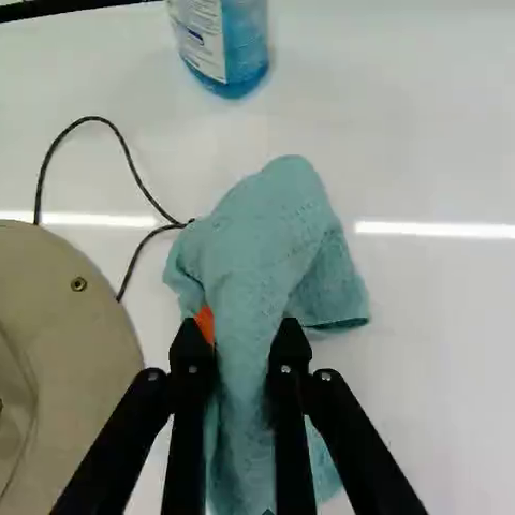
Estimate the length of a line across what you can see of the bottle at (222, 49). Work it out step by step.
Actual size ≈ 8.4 cm
Edge pixels: (178, 49), (268, 49)
Size in the image = 268 − 178 = 90 px
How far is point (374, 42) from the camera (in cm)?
26.0
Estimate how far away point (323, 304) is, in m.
0.16
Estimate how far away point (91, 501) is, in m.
0.08
